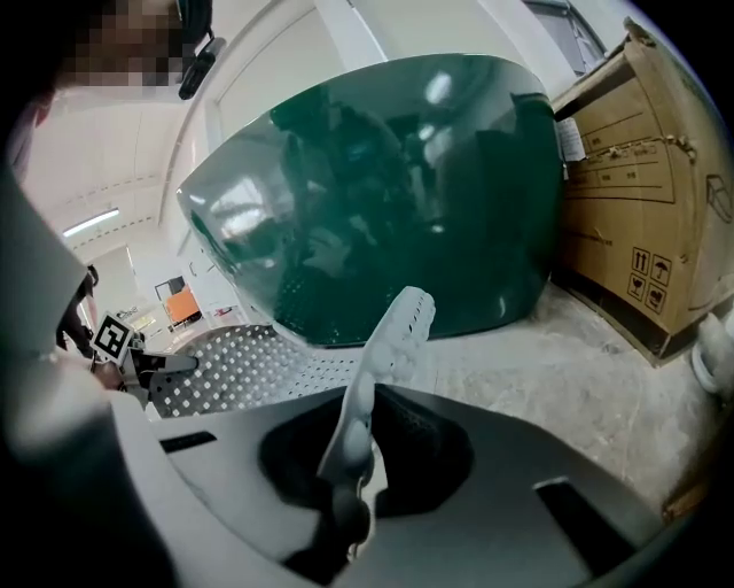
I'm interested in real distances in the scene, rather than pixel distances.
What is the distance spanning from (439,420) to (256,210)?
0.421 meters

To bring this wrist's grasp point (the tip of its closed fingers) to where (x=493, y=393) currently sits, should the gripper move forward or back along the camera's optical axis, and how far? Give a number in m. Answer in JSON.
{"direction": "forward", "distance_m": 0.115}

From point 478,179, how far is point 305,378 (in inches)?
20.50

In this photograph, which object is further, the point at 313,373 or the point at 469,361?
the point at 313,373

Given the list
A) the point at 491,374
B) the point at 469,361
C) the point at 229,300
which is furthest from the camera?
the point at 229,300

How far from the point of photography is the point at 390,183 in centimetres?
22.7

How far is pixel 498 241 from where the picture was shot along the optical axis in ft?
0.803

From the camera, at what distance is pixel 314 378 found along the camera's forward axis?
15.03 inches

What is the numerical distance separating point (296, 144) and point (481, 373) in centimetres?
50.5

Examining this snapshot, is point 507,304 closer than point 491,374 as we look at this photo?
No

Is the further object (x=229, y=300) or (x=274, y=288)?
(x=229, y=300)

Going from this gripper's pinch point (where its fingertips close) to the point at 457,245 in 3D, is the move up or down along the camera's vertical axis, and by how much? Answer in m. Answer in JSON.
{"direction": "up", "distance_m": 0.142}

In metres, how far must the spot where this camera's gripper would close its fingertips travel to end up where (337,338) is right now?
0.359

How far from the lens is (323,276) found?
0.344 metres

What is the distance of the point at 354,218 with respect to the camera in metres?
0.268

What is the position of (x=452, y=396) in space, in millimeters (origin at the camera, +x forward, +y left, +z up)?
(244, -134, -158)

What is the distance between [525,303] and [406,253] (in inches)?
12.29

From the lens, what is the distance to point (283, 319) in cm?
47.2

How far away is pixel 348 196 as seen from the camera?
25.0cm

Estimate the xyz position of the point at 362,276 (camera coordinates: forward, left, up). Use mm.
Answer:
(325, 12, 43)

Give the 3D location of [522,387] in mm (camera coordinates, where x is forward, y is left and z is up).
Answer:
(206, -245, -142)

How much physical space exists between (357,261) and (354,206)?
9.5 centimetres

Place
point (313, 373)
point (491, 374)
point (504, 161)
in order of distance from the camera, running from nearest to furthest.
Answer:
point (504, 161) → point (491, 374) → point (313, 373)

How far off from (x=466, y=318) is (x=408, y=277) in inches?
6.43

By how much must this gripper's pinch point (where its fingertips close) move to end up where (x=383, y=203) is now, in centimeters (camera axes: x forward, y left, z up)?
(13.9, -2.8, 19.9)

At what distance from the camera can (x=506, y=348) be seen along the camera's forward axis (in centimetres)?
29.3

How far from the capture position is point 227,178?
26.7cm
